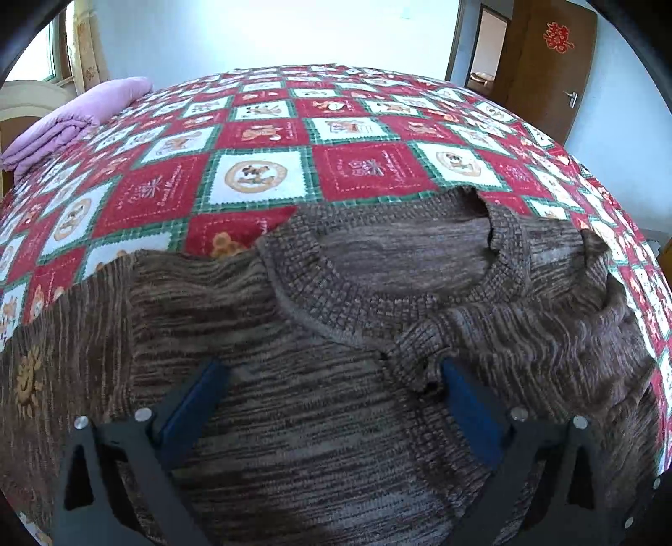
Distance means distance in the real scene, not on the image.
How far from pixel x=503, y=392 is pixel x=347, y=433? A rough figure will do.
0.07 metres
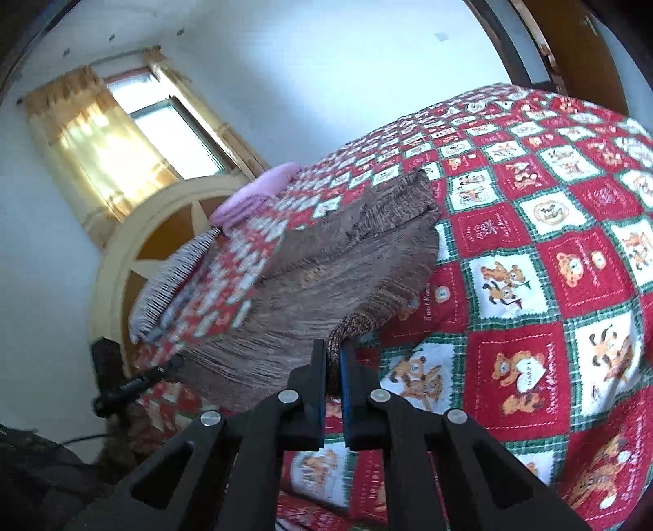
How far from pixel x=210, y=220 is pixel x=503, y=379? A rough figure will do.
1.70 metres
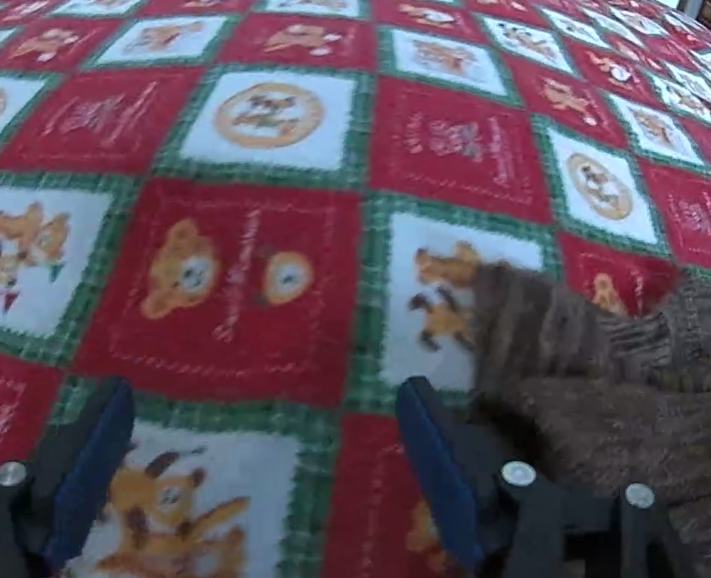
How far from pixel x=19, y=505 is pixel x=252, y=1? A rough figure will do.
0.38 metres
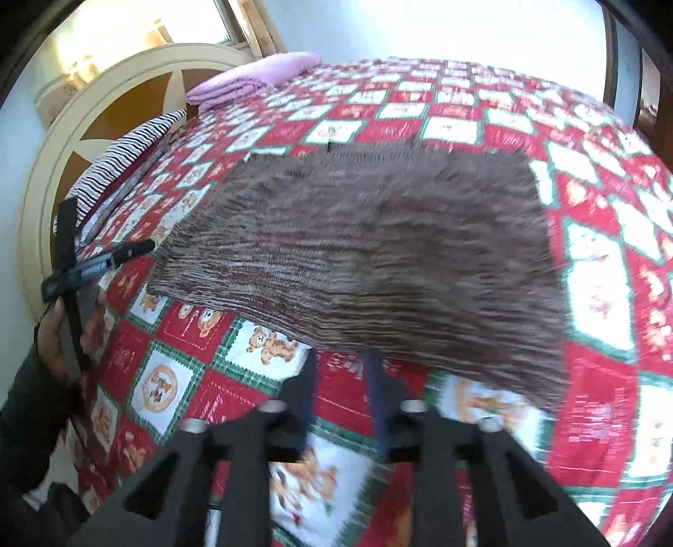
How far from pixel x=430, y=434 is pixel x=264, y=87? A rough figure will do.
1.15 metres
